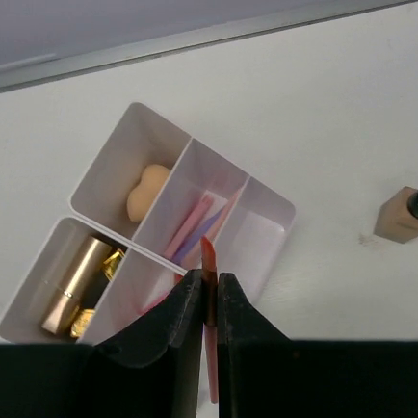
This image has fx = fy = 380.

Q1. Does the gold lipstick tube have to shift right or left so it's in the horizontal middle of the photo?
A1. right

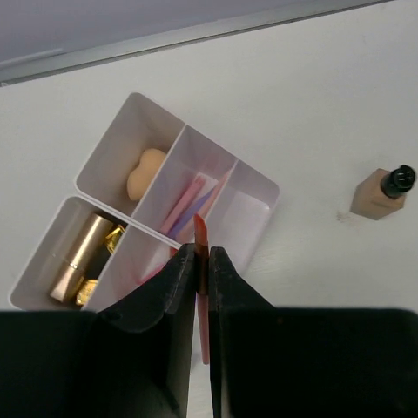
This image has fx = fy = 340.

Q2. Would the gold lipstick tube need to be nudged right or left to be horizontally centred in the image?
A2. right

